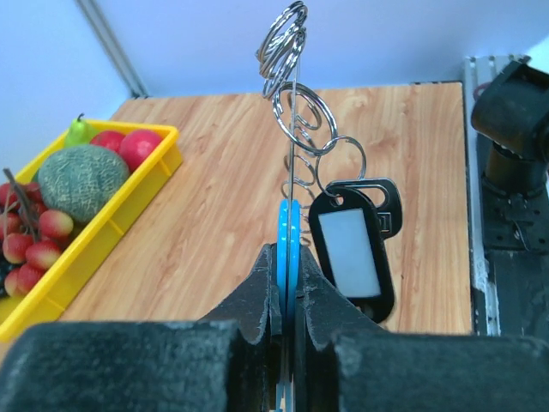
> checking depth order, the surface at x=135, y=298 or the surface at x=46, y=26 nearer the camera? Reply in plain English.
The surface at x=135, y=298 is in front.
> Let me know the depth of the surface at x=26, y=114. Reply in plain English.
Estimated at 68.2 cm.
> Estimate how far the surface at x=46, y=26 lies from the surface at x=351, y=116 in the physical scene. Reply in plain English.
About 59.3 cm, straight-line.
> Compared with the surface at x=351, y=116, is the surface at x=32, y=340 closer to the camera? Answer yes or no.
yes
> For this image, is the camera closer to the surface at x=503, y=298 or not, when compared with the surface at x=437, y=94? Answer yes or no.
yes
